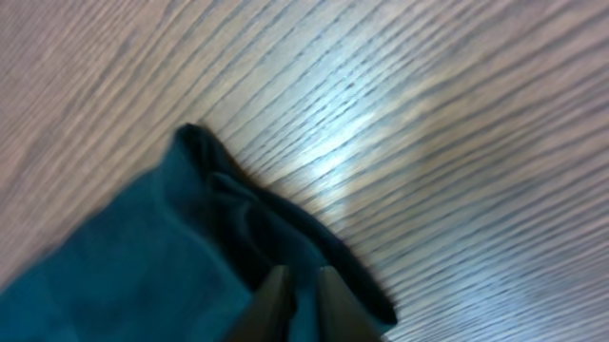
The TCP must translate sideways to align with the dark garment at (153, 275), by 4 in left.
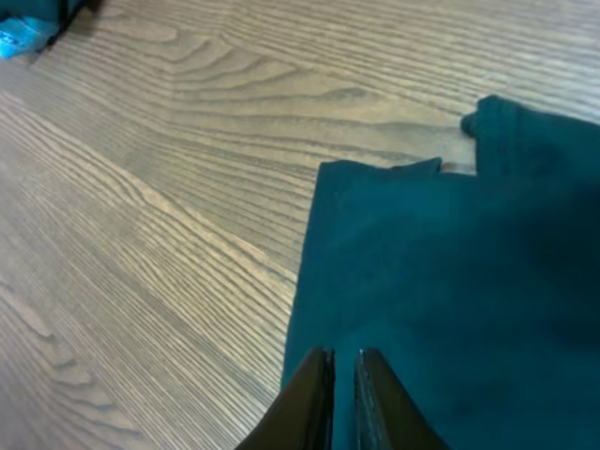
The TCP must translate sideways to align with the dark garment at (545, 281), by 3 in right.
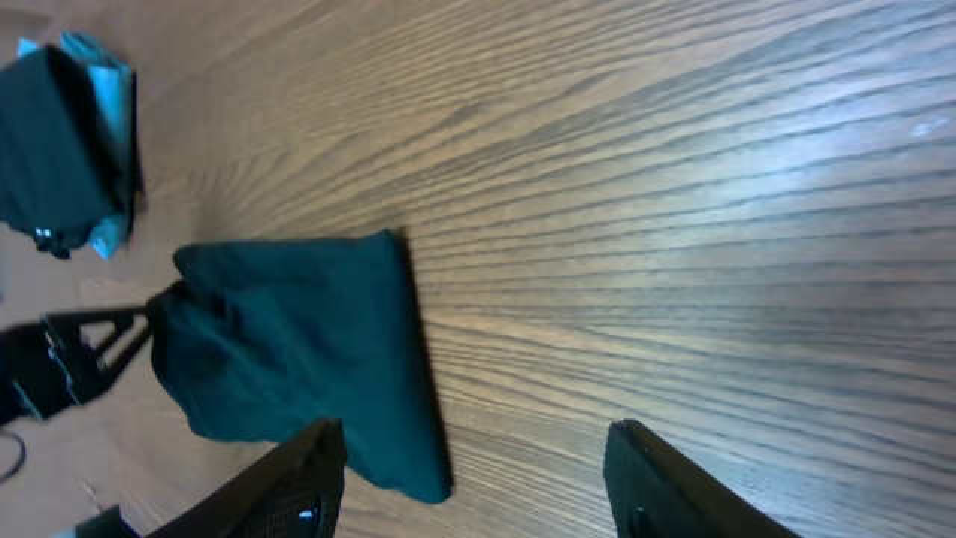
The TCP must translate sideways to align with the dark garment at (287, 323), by 5 in left.
